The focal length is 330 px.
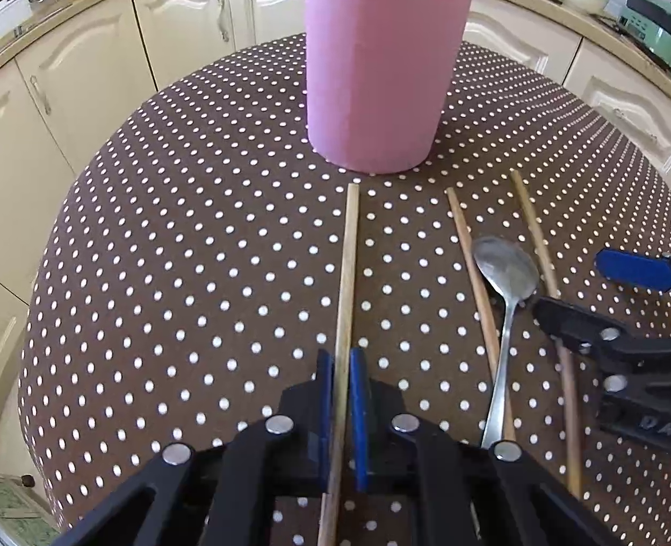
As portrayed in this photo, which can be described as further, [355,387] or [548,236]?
[548,236]

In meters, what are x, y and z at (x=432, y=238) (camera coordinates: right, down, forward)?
(0.048, -0.017, 0.158)

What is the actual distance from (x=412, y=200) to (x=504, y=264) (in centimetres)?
5.8

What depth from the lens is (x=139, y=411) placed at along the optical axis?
4.34 inches

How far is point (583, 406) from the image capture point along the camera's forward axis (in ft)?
0.376

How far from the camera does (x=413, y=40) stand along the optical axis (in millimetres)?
111

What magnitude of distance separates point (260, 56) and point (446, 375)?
1.021ft

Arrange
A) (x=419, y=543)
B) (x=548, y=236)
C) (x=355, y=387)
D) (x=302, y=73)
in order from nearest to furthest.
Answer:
1. (x=419, y=543)
2. (x=355, y=387)
3. (x=548, y=236)
4. (x=302, y=73)

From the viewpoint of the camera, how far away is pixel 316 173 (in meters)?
0.178

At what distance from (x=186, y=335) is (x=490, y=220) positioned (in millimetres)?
163

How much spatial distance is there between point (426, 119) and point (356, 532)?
19.1cm

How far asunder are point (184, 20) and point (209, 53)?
14.2 cm

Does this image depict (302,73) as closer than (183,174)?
No

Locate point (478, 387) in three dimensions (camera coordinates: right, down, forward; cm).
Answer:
(6.0, 4.8, 12.3)

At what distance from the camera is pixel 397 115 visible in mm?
148

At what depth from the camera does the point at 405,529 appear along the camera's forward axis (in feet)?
0.306

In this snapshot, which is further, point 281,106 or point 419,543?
point 281,106

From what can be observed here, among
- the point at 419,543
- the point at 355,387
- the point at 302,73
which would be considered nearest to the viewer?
the point at 419,543

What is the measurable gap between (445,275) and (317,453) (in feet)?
0.342

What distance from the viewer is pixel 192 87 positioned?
232 mm

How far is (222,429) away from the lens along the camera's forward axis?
0.110 m

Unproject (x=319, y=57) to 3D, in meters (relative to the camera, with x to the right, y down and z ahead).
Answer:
(-0.008, -0.104, 0.135)

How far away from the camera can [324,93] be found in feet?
0.496
